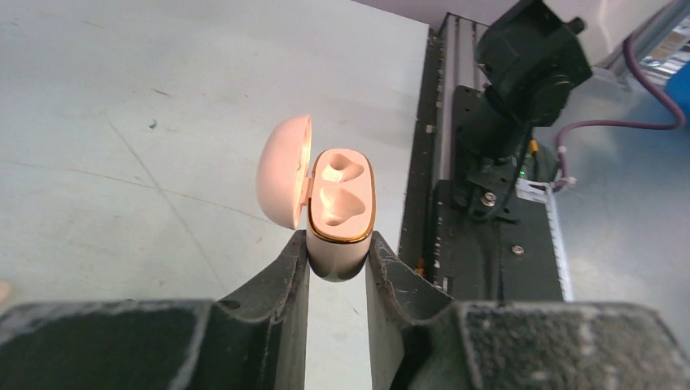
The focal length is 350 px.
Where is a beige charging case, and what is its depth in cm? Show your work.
Pixel: (334, 192)
Endpoints: (271, 134), (368, 247)
Span in pixels = √((368 − 271)² + (247 − 134)²) = 149 px
Actual span ≈ 4.8 cm
Distance from the camera = focal length × actual span / span in pixels = 350 × 4.8 / 149 = 11.3 cm
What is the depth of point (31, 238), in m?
0.25
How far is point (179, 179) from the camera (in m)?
0.30
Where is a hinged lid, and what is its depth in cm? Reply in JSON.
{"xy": [283, 162], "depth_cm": 10.5}
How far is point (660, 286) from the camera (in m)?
0.34
